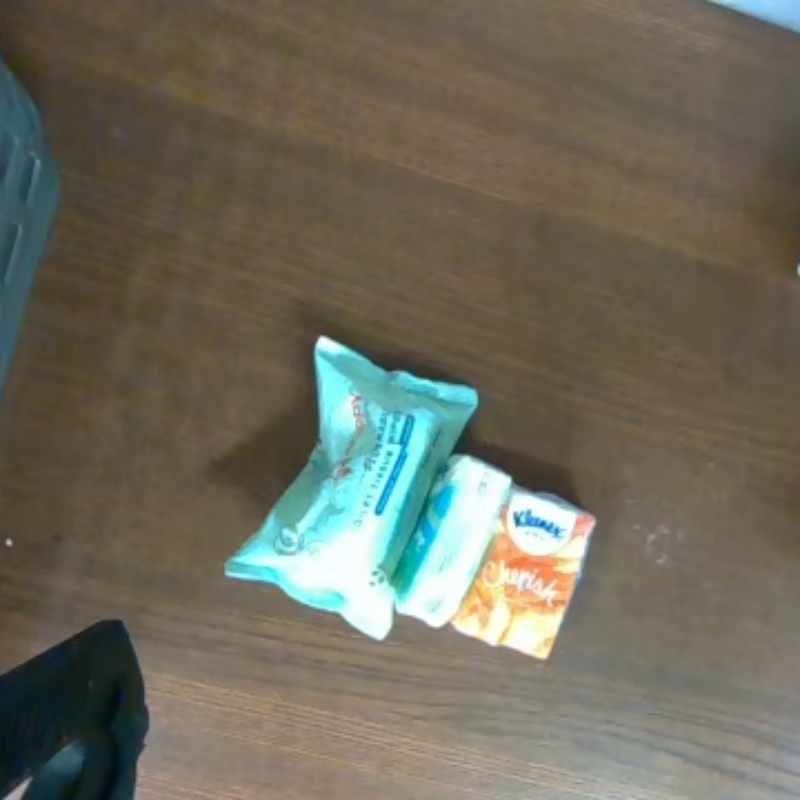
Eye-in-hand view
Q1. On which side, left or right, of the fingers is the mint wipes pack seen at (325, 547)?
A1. left

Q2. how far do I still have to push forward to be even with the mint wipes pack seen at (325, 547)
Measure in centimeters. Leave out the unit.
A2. 18.8

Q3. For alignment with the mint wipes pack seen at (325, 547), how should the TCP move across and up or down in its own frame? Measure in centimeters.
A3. left: 7.8; down: 12.7

